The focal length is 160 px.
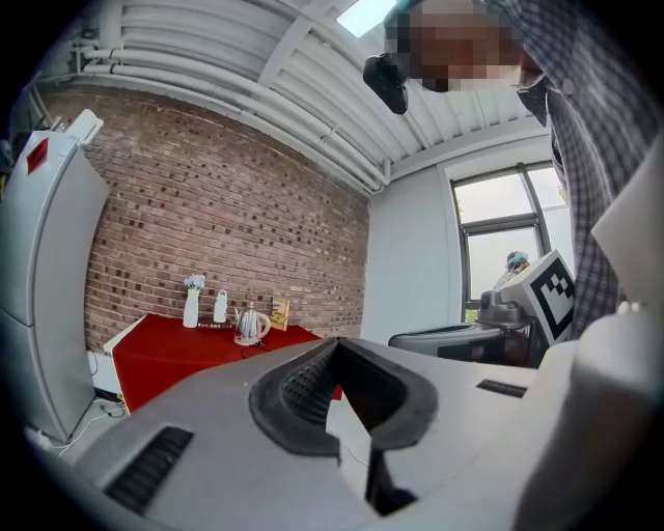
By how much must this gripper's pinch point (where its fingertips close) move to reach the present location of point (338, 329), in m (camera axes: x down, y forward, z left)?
(0.688, 1.590, -0.047)

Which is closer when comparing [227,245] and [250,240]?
[227,245]

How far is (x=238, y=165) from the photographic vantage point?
3.523 ft

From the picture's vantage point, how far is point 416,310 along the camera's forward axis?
1499 millimetres

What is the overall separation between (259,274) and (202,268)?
43.1 centimetres

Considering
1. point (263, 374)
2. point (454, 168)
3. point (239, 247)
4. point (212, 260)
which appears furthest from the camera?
point (454, 168)

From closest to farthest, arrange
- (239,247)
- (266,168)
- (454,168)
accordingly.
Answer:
(239,247) → (266,168) → (454,168)

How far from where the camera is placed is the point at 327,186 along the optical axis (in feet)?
5.61

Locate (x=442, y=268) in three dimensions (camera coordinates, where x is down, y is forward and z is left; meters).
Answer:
(0.041, 1.375, -1.073)

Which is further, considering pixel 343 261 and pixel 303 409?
pixel 343 261

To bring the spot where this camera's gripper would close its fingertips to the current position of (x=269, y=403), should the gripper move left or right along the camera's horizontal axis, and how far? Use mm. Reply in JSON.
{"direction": "left", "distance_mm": 31}

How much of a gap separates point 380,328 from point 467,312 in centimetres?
98.4

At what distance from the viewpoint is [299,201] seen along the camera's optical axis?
1463 mm

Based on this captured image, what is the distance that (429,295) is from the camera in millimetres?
1434

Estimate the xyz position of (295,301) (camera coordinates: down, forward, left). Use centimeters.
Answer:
(34.1, 138.6, 35.3)

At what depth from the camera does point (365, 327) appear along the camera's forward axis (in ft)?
6.30

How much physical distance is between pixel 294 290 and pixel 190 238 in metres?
0.93

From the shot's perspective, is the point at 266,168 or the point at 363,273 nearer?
the point at 266,168

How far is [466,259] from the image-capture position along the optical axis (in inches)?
54.28

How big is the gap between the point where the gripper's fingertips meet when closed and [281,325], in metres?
1.20

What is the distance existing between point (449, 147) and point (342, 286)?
2036 mm

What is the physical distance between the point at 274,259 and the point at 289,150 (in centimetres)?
115.7

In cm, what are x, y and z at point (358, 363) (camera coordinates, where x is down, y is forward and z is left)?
(5.7, 8.1, -1.4)

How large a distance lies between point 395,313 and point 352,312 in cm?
51.5

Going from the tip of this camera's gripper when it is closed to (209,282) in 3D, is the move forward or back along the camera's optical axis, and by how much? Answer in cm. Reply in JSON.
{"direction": "forward", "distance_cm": 83.0}

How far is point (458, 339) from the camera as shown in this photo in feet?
0.35

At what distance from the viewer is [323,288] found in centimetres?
159.6
